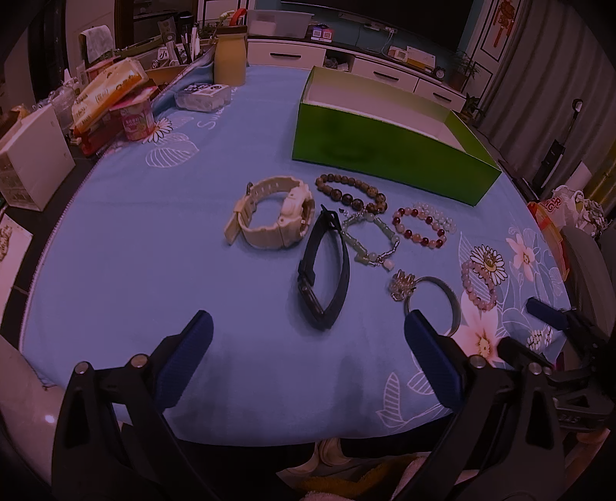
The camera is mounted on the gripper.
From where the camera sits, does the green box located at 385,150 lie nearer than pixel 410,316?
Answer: no
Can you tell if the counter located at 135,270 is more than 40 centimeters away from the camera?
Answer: no
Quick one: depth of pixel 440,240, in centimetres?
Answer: 22.4 centimeters
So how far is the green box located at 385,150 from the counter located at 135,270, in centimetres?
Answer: 27.4 centimeters
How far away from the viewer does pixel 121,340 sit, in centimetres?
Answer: 12.3 centimeters
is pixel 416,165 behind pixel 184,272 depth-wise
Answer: yes
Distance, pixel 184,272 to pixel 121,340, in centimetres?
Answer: 7.7 centimeters
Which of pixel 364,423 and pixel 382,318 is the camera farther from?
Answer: pixel 382,318
